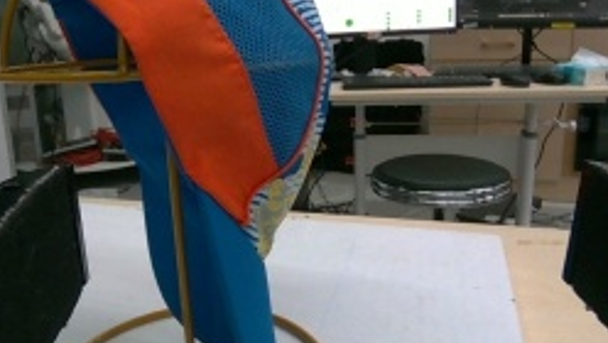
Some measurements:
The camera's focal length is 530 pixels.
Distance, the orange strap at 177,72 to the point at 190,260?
5.1 in
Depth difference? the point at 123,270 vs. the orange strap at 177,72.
10.1 in
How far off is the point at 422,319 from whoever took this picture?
14.1 in
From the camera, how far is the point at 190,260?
11.0 in
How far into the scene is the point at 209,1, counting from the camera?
7.3 in
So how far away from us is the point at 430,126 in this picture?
102.3 in
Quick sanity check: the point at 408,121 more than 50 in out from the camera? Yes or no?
Yes
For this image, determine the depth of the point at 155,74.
6.8 in
